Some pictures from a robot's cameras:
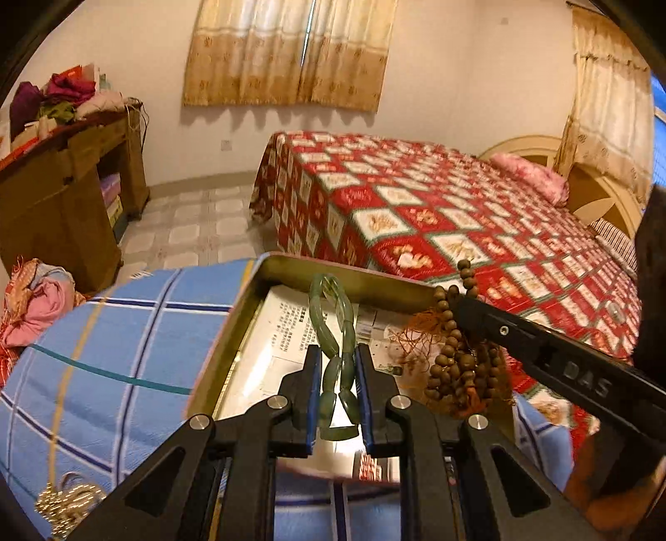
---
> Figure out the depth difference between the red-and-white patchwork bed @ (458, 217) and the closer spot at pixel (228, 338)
Roughly 31.0 cm.
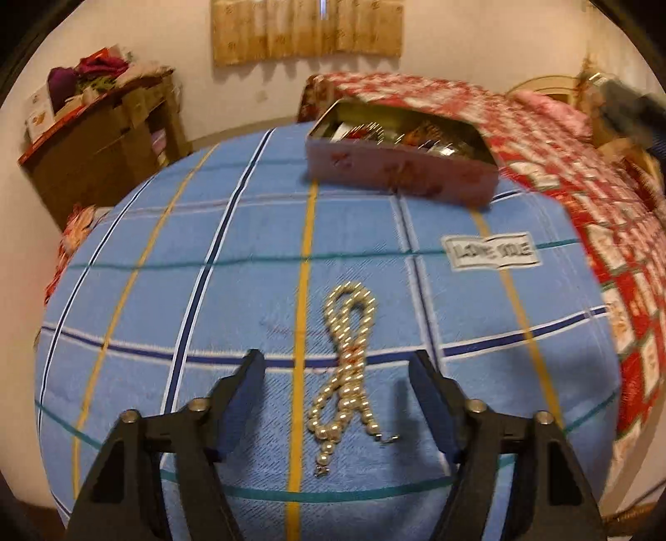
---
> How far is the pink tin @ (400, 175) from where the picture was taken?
Roughly 22.2 cm.
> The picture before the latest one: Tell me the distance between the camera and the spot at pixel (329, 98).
Roughly 152.8 cm.
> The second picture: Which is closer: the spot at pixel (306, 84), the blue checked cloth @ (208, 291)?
The blue checked cloth @ (208, 291).
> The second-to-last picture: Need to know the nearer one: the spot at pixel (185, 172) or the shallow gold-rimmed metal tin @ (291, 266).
The shallow gold-rimmed metal tin @ (291, 266).
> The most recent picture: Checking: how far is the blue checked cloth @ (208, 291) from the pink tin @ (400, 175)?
Roughly 19.5 cm.
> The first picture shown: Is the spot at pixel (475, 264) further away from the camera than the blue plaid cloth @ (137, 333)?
Yes.
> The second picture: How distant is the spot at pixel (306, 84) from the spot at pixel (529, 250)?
Roughly 132.1 cm.
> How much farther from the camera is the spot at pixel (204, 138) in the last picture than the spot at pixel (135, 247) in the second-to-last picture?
52.6 cm.
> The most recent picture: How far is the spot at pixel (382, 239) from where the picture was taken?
Roughly 19.5 cm.
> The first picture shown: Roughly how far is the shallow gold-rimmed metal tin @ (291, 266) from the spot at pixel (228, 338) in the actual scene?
Roughly 8.2 cm.
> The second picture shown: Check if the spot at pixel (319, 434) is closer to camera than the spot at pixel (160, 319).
Yes.
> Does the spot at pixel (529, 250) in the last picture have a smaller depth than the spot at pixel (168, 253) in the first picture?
Yes.
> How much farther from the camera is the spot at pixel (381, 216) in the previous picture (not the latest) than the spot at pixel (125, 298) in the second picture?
26.6 cm.
